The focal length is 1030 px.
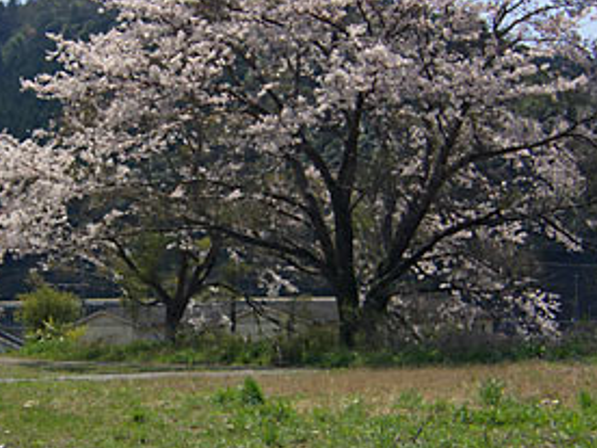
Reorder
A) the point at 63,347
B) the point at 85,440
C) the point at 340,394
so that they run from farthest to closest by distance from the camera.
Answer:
the point at 63,347 → the point at 340,394 → the point at 85,440

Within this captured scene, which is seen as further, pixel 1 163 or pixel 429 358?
pixel 1 163

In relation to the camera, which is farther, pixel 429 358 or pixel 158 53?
pixel 158 53

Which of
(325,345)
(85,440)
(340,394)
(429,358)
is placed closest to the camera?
(85,440)

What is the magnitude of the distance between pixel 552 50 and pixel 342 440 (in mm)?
16553

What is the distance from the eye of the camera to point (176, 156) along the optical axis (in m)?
26.0

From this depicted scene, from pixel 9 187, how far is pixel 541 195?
12.0m

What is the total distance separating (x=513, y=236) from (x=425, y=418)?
16.8 meters

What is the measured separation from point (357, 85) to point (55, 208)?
294 inches

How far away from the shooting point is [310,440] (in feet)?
24.2

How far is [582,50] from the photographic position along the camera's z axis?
2203 centimetres

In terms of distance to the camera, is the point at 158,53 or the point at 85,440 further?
the point at 158,53

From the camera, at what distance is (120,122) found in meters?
22.4

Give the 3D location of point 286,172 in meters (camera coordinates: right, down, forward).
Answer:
(-0.31, -1.25, 25.28)

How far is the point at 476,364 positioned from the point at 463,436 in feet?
29.6

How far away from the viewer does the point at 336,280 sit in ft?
79.1

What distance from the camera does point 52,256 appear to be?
92.1 ft

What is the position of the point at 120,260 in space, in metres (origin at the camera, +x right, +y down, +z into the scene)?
(-6.53, 1.33, 37.25)

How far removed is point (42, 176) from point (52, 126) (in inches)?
393

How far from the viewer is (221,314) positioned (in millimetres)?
34783

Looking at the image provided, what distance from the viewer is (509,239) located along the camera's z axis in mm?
24819

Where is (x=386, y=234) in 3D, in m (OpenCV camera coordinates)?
(2.17, 0.29, 26.16)

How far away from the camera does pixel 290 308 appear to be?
29692 mm
